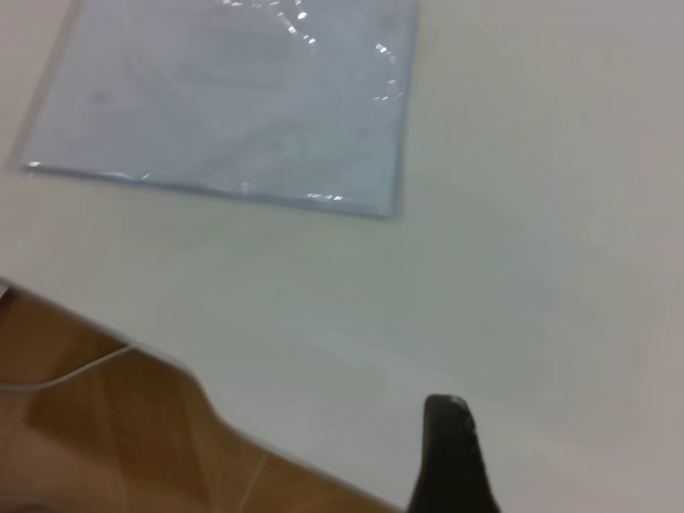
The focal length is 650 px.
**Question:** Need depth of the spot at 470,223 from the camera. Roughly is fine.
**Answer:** 21 in.

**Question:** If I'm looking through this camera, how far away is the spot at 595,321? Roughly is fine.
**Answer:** 20 in.

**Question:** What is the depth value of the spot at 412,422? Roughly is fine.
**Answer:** 18 in.

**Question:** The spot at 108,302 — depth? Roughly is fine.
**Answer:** 19 in.

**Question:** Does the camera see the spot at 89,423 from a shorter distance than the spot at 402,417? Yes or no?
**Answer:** No.

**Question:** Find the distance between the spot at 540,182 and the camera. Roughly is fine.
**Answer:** 22 in.

